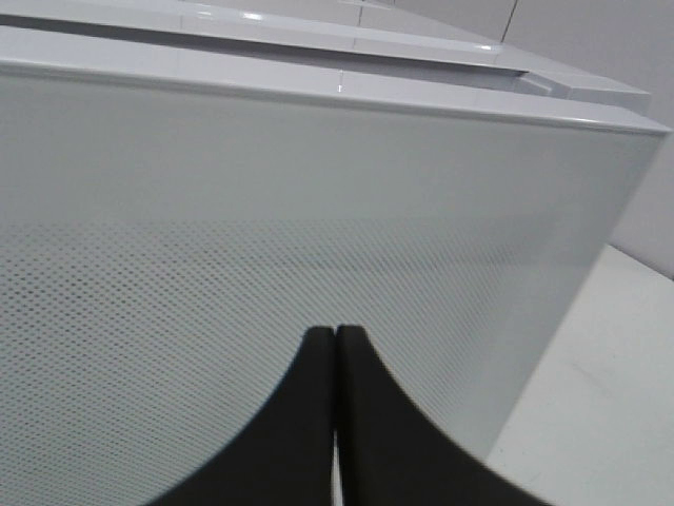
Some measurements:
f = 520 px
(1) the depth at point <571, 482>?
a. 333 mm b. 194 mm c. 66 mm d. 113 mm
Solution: a.
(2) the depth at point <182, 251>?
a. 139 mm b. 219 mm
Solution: a.
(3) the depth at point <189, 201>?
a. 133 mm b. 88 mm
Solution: a.
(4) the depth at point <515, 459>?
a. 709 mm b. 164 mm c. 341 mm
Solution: c.
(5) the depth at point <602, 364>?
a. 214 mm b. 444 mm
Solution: b.
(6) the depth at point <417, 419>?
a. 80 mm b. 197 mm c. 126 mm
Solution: a.
